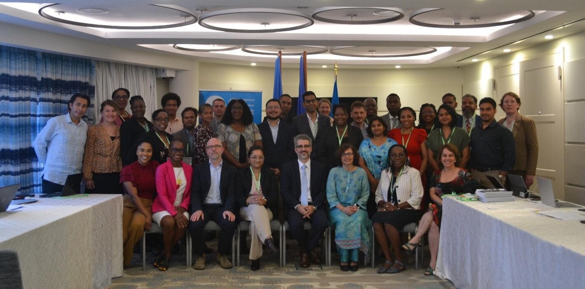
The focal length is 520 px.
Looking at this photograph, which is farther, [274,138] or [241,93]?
[241,93]

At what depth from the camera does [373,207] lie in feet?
18.4

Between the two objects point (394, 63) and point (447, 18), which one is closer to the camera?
point (447, 18)

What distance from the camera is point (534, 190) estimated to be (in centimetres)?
802

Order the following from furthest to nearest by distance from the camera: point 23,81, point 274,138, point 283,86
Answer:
point 283,86, point 23,81, point 274,138

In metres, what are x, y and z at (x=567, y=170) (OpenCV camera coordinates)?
(3.89, 0.36, 7.40)

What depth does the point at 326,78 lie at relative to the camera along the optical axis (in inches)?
463

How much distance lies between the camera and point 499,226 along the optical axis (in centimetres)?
352

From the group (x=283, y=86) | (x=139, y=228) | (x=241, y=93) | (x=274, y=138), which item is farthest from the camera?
(x=283, y=86)

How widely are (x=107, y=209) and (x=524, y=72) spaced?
6.83m

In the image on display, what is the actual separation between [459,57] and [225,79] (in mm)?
4801

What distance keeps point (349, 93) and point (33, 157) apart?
6.65m

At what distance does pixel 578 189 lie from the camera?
715 cm

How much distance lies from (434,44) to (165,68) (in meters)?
5.04

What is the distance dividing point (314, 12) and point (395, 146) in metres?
1.99

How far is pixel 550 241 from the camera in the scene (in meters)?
2.84

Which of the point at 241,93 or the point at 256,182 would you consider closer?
the point at 256,182

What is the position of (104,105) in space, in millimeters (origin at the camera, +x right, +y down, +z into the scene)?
(-1996, -412, 5547)

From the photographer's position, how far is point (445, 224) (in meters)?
4.68

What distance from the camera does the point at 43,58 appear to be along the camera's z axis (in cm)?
772

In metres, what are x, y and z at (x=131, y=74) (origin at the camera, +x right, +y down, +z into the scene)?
(-2.97, -1.29, 9.65)

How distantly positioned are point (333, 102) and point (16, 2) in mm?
6037

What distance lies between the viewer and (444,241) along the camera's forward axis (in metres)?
4.71
